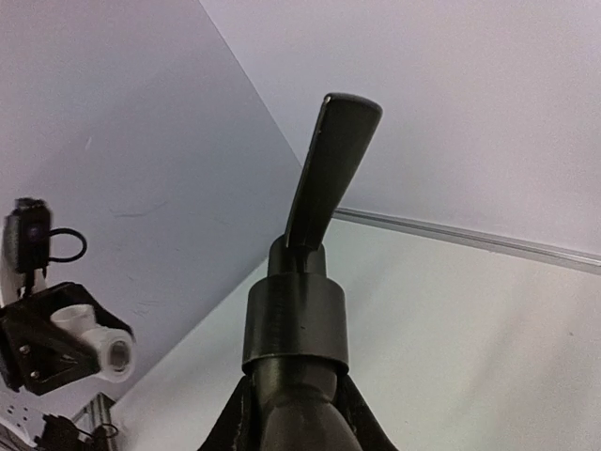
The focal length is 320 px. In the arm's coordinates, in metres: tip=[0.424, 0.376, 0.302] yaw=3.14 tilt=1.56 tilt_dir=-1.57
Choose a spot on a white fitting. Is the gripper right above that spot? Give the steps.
White fitting: pixel (114, 343)
Where the gripper would land: (300, 387)
Gap right in the picture ≈ -0.139 m
Gap up in the picture ≈ 0.069 m
Picture right, in the arm's axes = (cos(yaw), sin(yaw)) = (cos(3.14), sin(3.14)) = (-1.000, 0.002)
Picture up, in the arm's axes = (-sin(yaw), cos(yaw)) = (-0.002, -1.000)
Move = gap right * picture right + gap up * picture up = -0.139 * (-1.000, 0.002) + 0.069 * (-0.002, -1.000) = (0.139, -0.069) m
Target = tip + move = (0.424, 0.376) + (0.139, -0.069) = (0.563, 0.307) m
Distance to move = sqrt(0.139^2 + (-0.069)^2) = 0.155 m
Lined up (within 0.02 m)? 0.155 >= 0.02, so no
